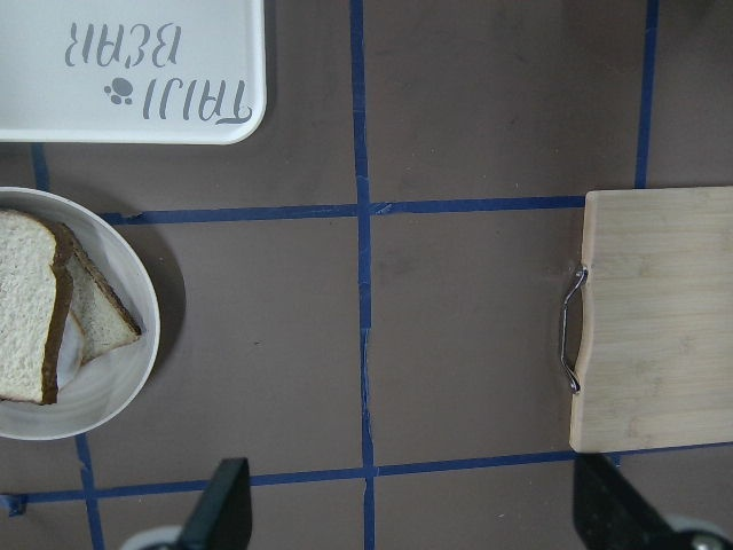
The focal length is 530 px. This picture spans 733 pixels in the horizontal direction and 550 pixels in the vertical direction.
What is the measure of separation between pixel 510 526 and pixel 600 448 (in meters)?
0.115

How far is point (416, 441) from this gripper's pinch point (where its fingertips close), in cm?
33.4

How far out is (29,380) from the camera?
15.00 inches

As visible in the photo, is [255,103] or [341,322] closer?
[255,103]

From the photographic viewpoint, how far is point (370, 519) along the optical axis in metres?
0.493

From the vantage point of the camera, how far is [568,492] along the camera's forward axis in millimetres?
507

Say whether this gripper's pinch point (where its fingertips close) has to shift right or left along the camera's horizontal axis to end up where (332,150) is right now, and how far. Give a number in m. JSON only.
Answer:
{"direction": "left", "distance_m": 0.040}

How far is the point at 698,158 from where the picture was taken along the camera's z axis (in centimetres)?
44.9

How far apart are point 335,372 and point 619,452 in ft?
0.924

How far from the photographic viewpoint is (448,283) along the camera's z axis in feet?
1.481

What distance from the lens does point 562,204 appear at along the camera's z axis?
446mm

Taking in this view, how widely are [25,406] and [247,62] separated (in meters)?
0.327

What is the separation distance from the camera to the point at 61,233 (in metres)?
0.389

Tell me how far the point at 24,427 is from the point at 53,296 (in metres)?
0.124

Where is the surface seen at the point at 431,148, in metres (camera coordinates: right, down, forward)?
(0.050, -0.101, 0.426)

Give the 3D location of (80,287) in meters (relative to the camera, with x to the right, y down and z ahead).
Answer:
(-0.221, 0.009, 0.407)

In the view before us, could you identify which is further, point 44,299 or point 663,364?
point 663,364

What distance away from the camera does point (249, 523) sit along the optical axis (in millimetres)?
145

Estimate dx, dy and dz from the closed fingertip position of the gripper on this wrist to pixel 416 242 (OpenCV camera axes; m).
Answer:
(0.028, -0.085, 0.281)

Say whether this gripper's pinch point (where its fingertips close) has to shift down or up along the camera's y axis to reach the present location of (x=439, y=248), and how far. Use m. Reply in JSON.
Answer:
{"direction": "up", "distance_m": 0.080}

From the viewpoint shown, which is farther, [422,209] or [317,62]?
[422,209]

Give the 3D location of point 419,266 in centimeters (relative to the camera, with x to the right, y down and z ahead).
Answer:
(4.3, -0.7, 44.6)

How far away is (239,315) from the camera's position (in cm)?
44.0

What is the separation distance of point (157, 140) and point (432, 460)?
0.356 meters

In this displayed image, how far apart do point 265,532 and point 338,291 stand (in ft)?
0.770
